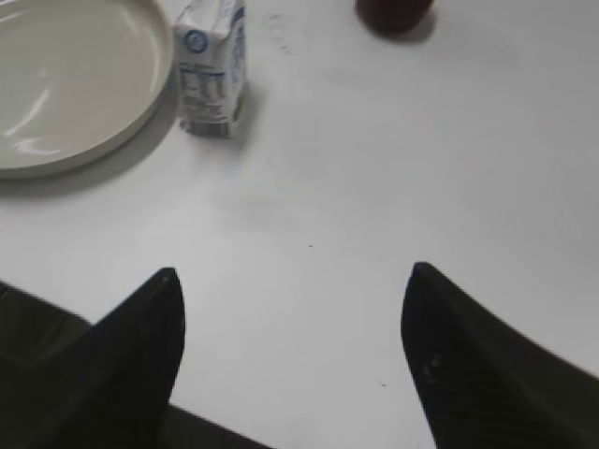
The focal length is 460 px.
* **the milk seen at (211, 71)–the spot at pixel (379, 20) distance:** 193 millimeters
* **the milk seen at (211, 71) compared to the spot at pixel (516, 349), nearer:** the spot at pixel (516, 349)
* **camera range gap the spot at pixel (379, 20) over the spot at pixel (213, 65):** 127 millimeters
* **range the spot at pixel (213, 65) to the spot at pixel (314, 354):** 188 millimeters
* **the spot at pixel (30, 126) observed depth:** 338 millimeters
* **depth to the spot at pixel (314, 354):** 278 millimeters
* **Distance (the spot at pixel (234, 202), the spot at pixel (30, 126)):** 160 millimeters
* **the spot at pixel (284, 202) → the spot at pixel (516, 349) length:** 254 millimeters
